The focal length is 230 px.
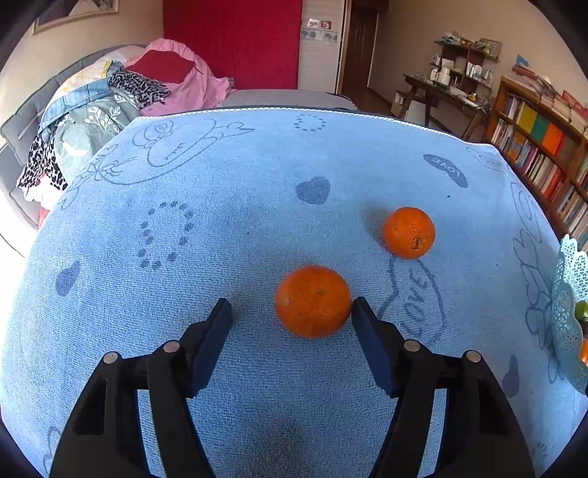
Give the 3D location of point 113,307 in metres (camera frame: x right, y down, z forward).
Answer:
(-0.122, 0.044, 0.114)

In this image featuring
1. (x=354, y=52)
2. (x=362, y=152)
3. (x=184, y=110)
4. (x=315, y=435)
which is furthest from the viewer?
(x=354, y=52)

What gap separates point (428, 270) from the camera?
15.3cm

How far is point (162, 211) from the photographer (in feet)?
0.55

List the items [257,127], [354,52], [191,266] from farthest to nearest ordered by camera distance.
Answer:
[354,52]
[257,127]
[191,266]

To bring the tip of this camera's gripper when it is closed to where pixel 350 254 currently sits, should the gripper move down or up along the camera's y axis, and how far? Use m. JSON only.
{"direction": "up", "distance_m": 0.026}

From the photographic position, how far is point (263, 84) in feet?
7.50

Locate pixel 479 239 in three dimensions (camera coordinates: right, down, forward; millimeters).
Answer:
(195, -3, 175)

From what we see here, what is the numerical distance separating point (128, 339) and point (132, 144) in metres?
0.28

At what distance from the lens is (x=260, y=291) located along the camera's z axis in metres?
0.14

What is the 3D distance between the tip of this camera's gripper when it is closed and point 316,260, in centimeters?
3.5

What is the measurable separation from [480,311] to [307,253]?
0.498ft

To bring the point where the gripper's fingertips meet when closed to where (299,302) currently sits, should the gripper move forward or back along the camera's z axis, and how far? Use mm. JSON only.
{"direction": "back", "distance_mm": 25}

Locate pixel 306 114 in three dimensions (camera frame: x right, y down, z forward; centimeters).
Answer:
(2.4, -20.6, 32.4)

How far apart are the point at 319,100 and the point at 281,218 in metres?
1.77

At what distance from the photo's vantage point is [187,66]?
1137 millimetres

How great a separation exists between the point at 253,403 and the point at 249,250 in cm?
9.8

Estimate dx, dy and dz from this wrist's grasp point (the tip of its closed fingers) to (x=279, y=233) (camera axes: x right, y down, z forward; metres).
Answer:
(-0.009, -0.041, 0.032)

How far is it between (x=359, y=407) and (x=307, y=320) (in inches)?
2.41

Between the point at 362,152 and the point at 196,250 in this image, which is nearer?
the point at 196,250

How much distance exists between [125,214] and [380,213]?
22.9cm

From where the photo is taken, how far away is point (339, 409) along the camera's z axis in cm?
9.5

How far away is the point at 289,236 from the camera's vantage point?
0.16m

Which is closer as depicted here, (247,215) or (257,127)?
(247,215)

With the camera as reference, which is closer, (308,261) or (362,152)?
(308,261)

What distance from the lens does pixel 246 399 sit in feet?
0.31

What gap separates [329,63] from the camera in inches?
92.32
